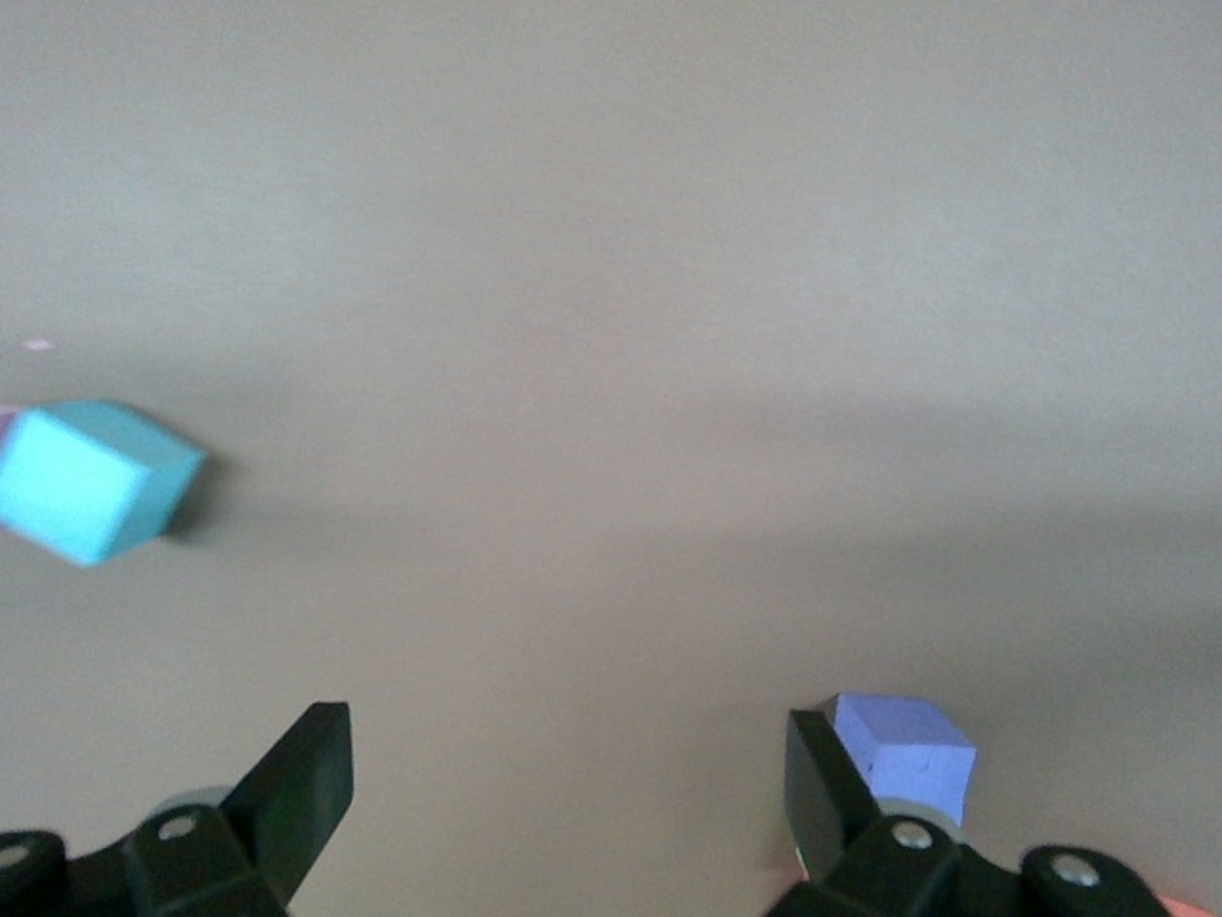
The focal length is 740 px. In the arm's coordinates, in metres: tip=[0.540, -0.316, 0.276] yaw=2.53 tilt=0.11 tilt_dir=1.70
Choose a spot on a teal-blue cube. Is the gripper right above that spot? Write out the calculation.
Teal-blue cube: at (96, 478)
Spot straight below the gripper: (563, 491)
Error right in the image ≈ -0.227 m
Error up in the image ≈ 0.026 m
Image right, in the arm's axes = (cos(yaw), sin(yaw)) = (cos(2.53), sin(2.53)) = (-0.819, 0.574)
Image up, in the arm's axes = (-sin(yaw), cos(yaw)) = (-0.574, -0.819)
Move = error right × image right + error up × image up = -0.227 × (-0.819, 0.574) + 0.026 × (-0.574, -0.819) = (0.171, -0.152) m
Target = tip + move = (0.540, -0.316) + (0.171, -0.152) = (0.711, -0.468) m
Length of the move = √(0.171² + (-0.152)²) = 0.229 m
Lined up (within 0.02 m)? 0.229 ≥ 0.02, so no
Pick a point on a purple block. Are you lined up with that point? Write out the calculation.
Purple block: at (913, 749)
Spot straight below the gripper: (563, 491)
Error right in the image ≈ 0.195 m
Error up in the image ≈ -0.146 m
Image right, in the arm's axes = (cos(yaw), sin(yaw)) = (cos(2.53), sin(2.53)) = (-0.819, 0.574)
Image up, in the arm's axes = (-sin(yaw), cos(yaw)) = (-0.574, -0.819)
Move = error right × image right + error up × image up = 0.195 × (-0.819, 0.574) + (-0.146) × (-0.574, -0.819) = (-0.076, 0.232) m
Target = tip + move = (0.540, -0.316) + (-0.076, 0.232) = (0.464, -0.084) m
Length of the move = √((-0.076)² + 0.232²) = 0.244 m
Lined up (within 0.02 m)? 0.244 ≥ 0.02, so no
